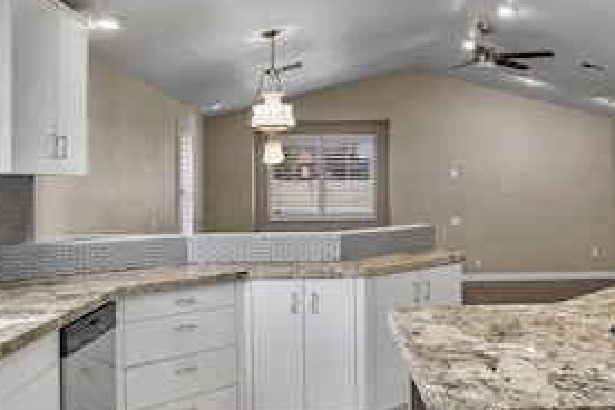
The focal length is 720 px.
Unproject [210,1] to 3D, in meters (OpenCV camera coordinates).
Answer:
(-0.55, -1.19, 4.18)

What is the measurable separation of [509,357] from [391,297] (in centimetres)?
217

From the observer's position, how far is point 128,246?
3.82 metres

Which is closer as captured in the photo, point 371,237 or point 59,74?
point 59,74

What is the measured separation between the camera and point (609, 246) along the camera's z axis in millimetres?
10019

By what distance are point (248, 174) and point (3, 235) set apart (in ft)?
21.5

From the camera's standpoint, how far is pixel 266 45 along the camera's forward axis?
580 cm

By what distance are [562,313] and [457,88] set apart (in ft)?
26.3

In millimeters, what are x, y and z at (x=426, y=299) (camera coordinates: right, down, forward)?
(698, 544, 4127)

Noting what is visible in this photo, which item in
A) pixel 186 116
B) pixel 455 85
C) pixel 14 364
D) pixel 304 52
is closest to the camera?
pixel 14 364

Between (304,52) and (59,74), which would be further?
(304,52)

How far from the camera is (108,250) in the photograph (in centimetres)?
372

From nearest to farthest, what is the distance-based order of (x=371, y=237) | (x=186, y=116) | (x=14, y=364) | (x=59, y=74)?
(x=14, y=364) → (x=59, y=74) → (x=371, y=237) → (x=186, y=116)

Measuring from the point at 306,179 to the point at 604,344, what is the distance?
8255 mm

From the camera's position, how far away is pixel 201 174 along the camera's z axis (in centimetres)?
964

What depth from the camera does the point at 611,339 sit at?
6.21ft

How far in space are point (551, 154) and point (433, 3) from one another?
498 cm

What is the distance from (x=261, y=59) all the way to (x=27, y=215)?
3.16 m

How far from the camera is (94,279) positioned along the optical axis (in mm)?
3439

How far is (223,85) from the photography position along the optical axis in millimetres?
7297

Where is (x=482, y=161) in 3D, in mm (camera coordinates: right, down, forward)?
(2480, -619, 9932)

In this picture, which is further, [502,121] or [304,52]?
[502,121]

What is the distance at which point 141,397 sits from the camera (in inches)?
129
